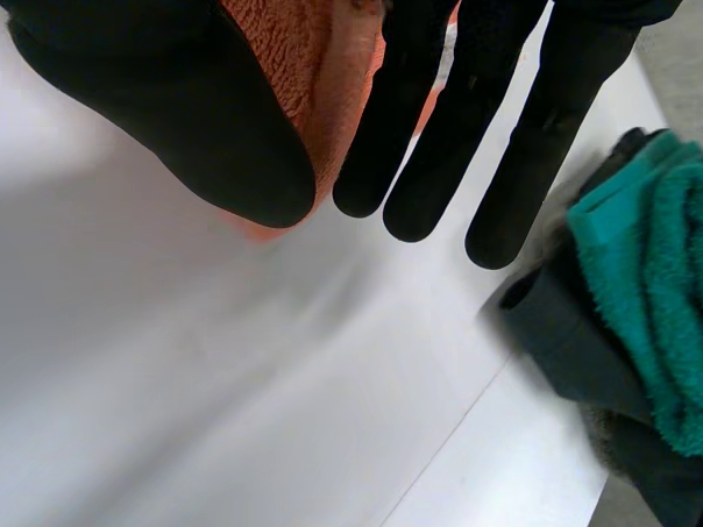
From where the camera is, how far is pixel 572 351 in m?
0.253

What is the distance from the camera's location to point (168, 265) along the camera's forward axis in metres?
0.181

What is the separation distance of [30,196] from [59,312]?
0.138 feet

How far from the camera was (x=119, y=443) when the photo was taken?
15.9cm

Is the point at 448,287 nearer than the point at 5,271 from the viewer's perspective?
No

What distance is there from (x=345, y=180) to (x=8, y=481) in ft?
0.451

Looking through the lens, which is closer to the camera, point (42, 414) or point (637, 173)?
point (42, 414)

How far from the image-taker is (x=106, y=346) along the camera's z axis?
16.3cm

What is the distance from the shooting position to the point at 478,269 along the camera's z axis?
11.47 inches

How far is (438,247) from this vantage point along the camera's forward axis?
274 mm

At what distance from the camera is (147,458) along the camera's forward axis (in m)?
0.163

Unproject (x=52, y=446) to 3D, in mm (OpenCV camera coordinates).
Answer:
(-97, 59, 149)

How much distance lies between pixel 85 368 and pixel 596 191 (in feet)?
0.800

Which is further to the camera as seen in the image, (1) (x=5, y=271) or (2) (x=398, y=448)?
(2) (x=398, y=448)

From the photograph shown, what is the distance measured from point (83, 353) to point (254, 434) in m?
0.072

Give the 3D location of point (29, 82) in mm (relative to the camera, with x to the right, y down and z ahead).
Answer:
(-118, -67, 165)

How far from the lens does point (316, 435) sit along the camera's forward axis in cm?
20.3
